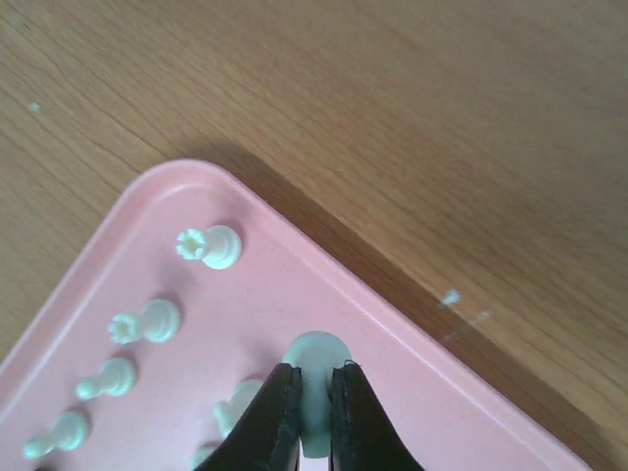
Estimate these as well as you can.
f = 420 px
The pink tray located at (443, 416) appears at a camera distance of 149 mm.
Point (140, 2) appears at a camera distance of 195 mm.
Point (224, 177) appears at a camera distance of 164 mm.
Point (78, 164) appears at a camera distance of 197 mm.
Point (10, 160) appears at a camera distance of 207 mm.
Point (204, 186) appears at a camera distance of 176 mm.
